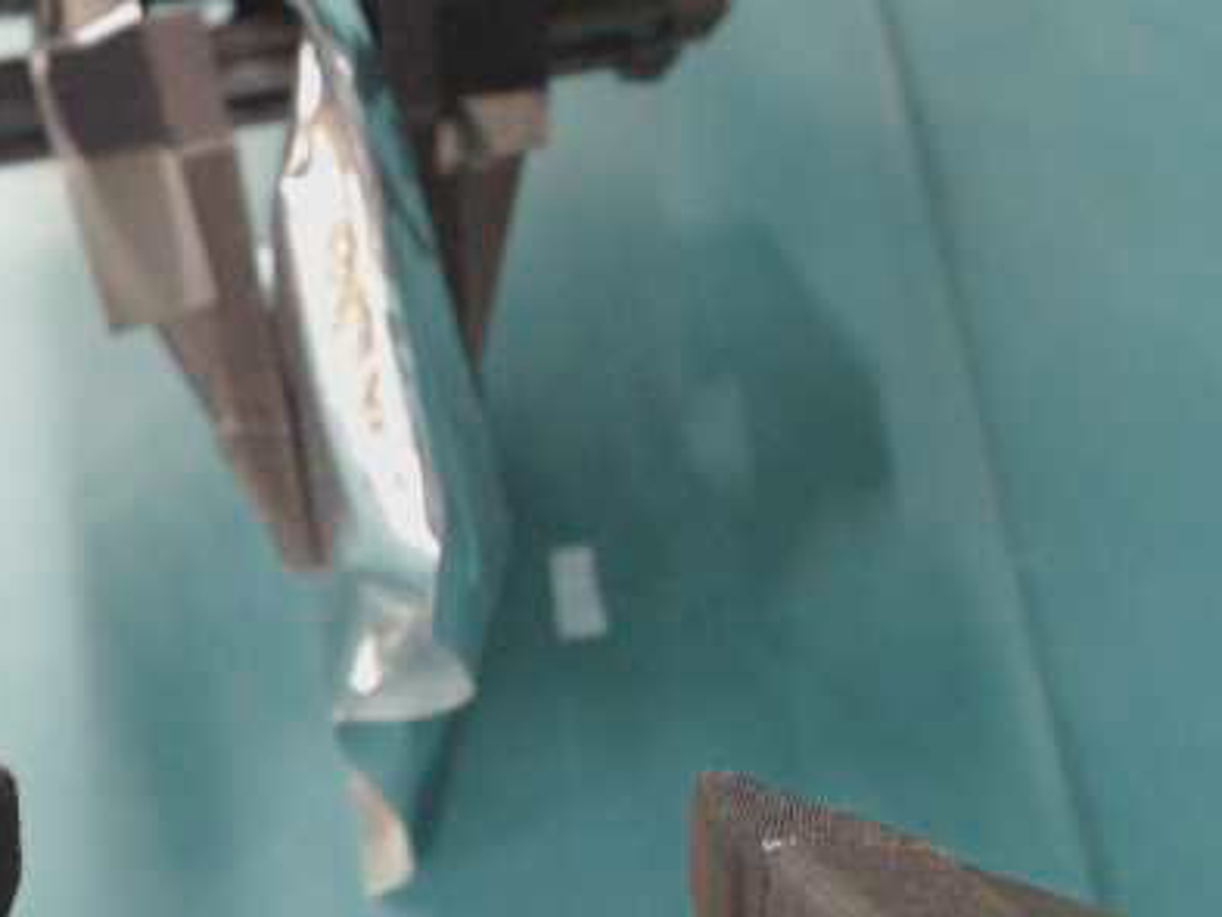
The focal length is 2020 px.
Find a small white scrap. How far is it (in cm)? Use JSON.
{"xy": [573, 564], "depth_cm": 40.2}
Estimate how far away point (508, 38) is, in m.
0.316
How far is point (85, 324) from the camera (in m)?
0.418
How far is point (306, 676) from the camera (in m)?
0.395
